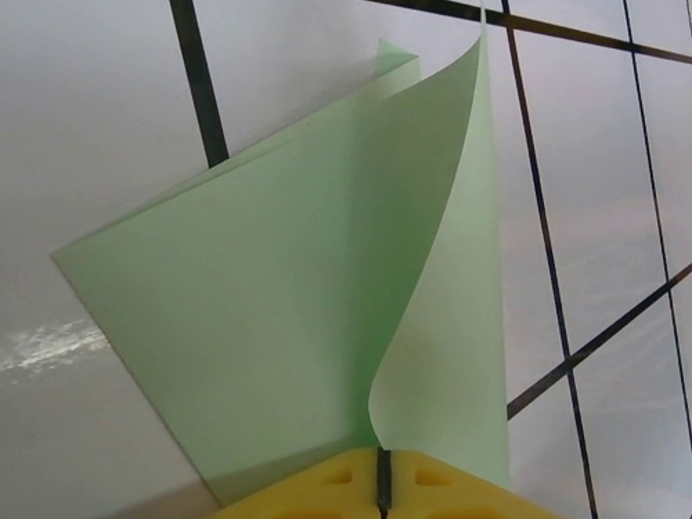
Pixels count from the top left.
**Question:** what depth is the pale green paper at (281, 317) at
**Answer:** About 9.1 centimetres

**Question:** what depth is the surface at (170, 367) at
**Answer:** About 7.8 centimetres

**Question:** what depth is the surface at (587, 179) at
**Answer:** About 17.8 centimetres

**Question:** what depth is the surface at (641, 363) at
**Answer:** About 19.7 centimetres

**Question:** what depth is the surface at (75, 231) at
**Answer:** About 7.2 centimetres

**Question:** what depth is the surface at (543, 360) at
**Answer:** About 14.8 centimetres

